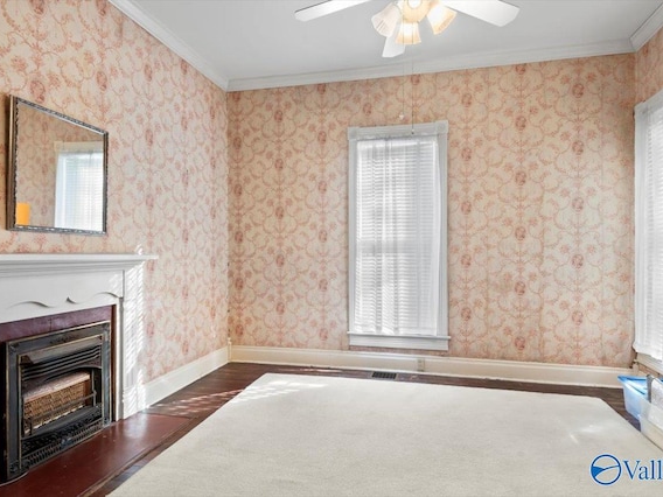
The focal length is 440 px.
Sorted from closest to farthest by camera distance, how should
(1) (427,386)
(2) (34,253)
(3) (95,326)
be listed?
(2) (34,253), (3) (95,326), (1) (427,386)

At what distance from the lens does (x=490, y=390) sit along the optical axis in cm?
360

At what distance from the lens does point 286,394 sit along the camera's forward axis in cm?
352

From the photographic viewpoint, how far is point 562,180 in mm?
3869

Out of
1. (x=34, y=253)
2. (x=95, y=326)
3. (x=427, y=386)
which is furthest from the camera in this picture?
(x=427, y=386)

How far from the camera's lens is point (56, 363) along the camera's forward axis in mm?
2579

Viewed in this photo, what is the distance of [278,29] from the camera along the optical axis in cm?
354

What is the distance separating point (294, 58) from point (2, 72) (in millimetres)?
2382

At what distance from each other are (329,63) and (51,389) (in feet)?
11.2

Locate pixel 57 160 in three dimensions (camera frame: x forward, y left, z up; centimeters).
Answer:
(263, 161, 52)

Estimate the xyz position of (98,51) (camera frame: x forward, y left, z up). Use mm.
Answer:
(2957, 1545, 1306)

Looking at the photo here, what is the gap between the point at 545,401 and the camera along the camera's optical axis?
3.31m

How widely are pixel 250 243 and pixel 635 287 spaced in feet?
11.6

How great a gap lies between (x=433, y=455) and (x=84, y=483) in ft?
6.00

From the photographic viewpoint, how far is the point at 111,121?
3070mm

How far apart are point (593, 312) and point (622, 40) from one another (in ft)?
7.61

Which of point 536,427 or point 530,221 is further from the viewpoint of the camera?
point 530,221

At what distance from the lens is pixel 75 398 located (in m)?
2.76

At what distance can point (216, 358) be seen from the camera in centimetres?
440

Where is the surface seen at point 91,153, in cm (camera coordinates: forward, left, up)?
(287, 154, 61)

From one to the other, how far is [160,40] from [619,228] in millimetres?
4127

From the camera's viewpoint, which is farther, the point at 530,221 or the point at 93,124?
the point at 530,221
